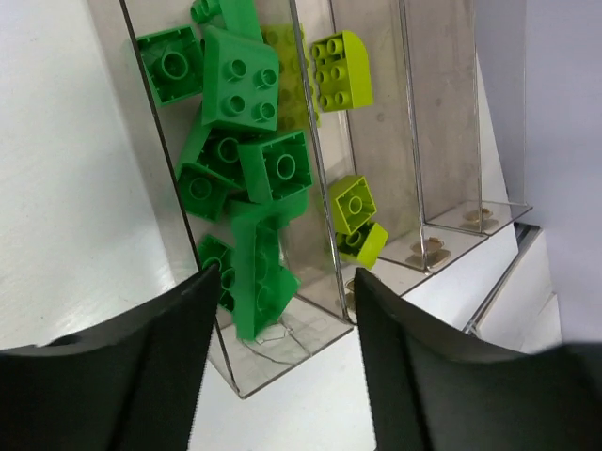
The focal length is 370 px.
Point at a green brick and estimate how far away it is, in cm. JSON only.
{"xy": [170, 52], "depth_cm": 16.7}
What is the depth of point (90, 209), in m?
0.185
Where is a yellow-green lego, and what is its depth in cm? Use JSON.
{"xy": [340, 54], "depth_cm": 22.8}
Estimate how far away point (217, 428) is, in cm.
25.2
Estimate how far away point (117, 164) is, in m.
0.188
